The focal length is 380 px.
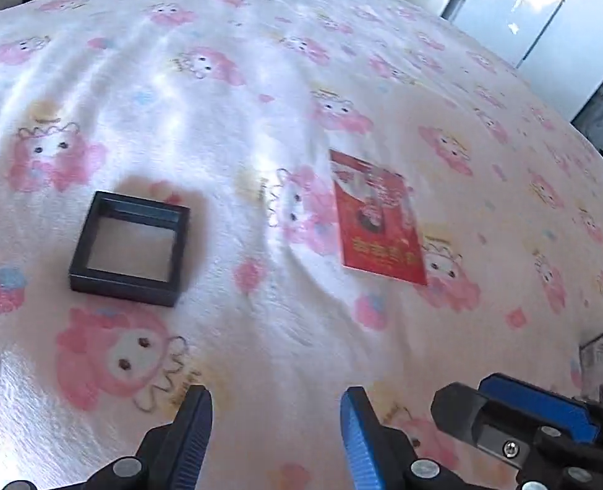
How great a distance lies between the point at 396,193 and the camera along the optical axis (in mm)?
386

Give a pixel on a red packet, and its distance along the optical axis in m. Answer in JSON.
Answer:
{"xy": [377, 218], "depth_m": 0.351}

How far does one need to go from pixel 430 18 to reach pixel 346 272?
42.48 inches

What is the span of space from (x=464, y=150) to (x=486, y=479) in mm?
431

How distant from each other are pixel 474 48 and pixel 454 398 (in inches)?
44.17

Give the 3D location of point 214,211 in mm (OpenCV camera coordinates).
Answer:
(-65, -26, 280)

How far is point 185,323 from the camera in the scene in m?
0.218

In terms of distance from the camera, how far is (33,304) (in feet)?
0.557

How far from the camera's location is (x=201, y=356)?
0.680ft

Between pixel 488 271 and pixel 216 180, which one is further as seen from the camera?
pixel 488 271

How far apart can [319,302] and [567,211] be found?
1.842 feet

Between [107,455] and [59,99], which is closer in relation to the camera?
[107,455]

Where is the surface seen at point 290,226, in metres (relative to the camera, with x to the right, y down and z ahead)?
(-0.008, -0.015, 0.304)

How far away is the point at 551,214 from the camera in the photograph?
0.523 meters

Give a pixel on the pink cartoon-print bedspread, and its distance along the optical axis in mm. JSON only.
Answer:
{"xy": [213, 101], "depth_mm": 356}

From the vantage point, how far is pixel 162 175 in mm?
278

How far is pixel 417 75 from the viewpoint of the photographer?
2.053ft

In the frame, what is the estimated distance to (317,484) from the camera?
0.185m

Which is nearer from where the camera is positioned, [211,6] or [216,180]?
[216,180]
